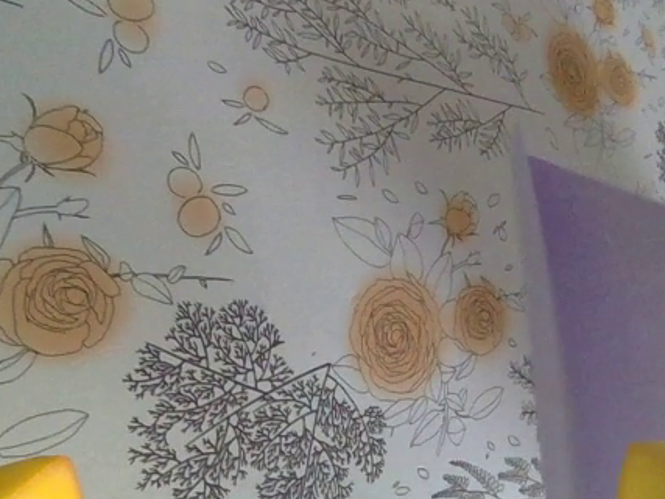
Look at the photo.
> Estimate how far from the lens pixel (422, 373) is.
20.8 cm
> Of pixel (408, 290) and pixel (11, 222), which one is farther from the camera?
pixel (408, 290)
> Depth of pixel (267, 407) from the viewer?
17.2 cm
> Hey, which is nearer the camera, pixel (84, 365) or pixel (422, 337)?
pixel (84, 365)
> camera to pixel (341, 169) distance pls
20.1 cm
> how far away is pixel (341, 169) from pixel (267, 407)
8.0 cm
